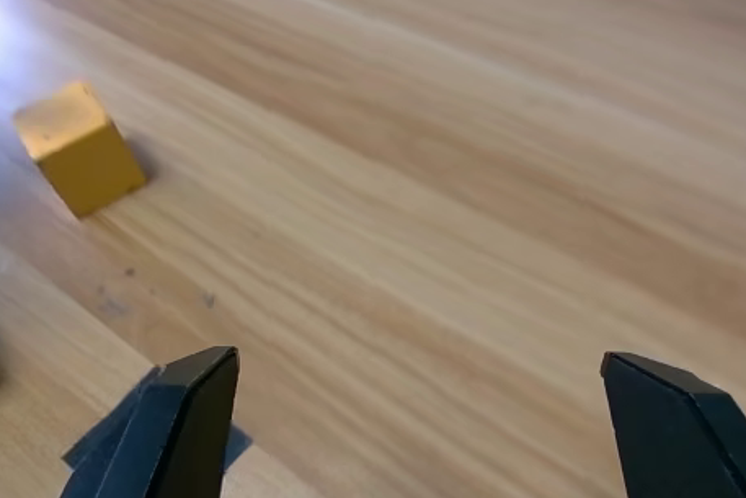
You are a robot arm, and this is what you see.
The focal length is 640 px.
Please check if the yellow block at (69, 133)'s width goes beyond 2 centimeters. yes
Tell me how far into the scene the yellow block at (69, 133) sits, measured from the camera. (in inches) 11.9
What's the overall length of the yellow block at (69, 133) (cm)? 5.7
